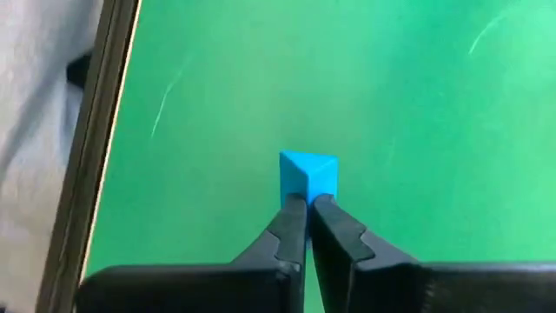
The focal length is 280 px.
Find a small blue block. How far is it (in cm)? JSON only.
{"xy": [307, 174], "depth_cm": 10.1}
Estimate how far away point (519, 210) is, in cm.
14.4
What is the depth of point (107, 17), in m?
0.170
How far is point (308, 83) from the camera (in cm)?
15.8
